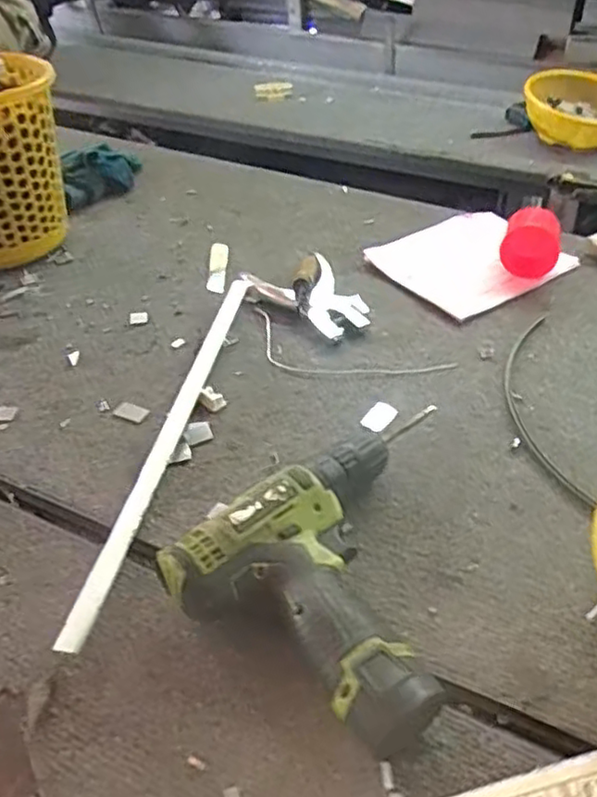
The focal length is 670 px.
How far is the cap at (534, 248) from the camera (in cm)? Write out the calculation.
Endpoints: (530, 206), (530, 280)
Real span ≈ 8.5 cm
Span in pixels = 280 - 206 = 74 px
Distance = focal length × real span / span in pixels = 670 × 8.5 / 74 = 77.0 cm
